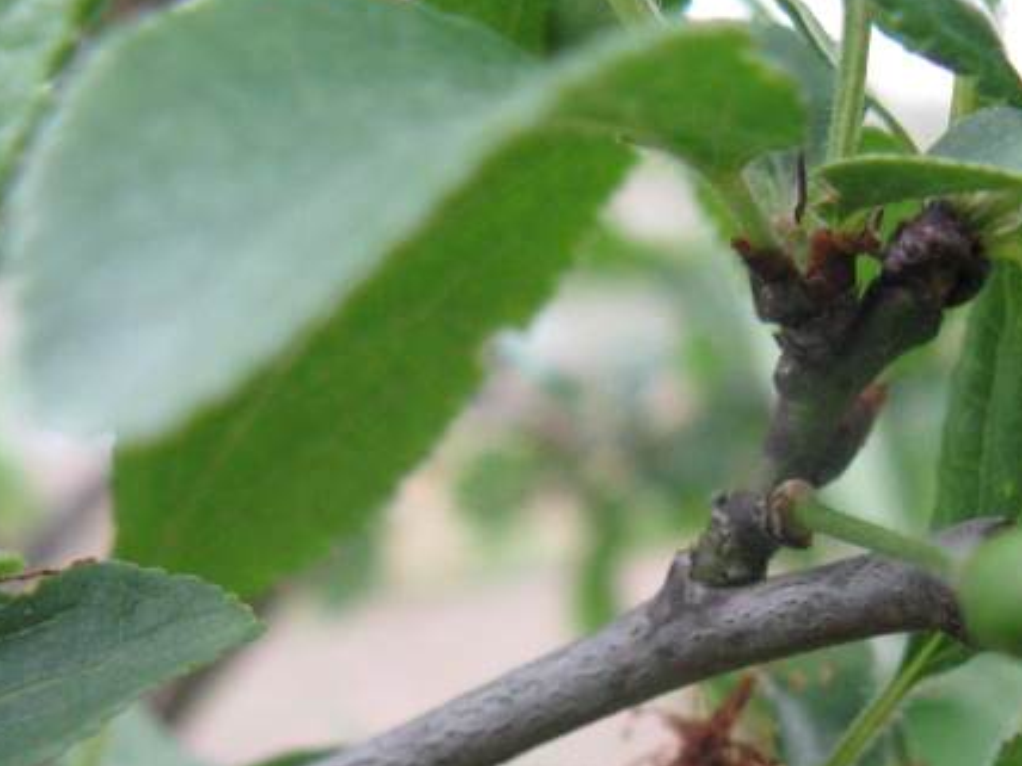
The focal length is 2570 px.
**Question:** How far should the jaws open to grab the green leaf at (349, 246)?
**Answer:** Probably around 2.2 cm.

